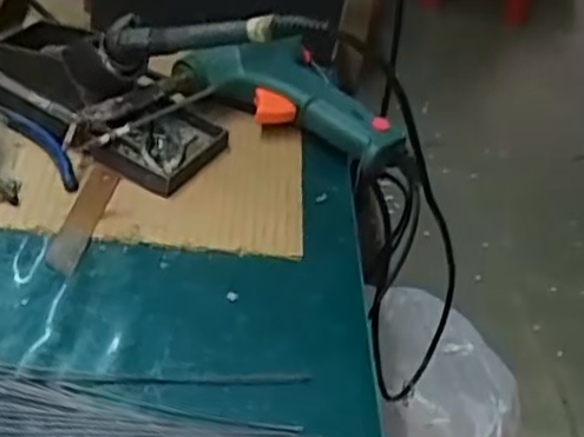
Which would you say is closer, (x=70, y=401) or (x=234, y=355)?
(x=70, y=401)

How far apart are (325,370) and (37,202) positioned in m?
0.202

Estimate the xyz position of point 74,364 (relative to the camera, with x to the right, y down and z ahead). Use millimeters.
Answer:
(-106, 71, 386)

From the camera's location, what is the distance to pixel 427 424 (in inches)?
29.61

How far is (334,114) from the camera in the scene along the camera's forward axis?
53.8 cm

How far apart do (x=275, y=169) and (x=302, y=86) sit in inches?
2.65

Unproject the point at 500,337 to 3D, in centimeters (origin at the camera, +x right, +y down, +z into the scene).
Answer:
(37.7, 21.6, 146.7)

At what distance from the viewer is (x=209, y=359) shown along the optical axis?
1.307ft

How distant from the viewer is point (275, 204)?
0.493 meters

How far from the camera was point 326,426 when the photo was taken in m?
0.369

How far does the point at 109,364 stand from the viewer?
0.388m

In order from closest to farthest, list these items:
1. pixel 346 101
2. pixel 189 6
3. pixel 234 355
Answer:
pixel 234 355
pixel 346 101
pixel 189 6

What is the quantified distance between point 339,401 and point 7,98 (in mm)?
310

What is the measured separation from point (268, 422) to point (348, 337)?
73 mm

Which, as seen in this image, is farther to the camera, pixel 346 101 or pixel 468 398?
pixel 468 398

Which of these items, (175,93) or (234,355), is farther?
(175,93)

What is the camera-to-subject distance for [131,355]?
394 millimetres

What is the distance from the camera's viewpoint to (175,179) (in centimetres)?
49.0

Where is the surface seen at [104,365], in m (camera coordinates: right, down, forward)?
(-0.091, 0.072, 0.387)

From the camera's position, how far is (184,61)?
0.552m

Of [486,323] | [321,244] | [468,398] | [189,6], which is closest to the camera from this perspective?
[321,244]

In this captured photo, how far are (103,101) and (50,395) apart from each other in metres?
0.210

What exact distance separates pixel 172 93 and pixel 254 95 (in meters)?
0.057
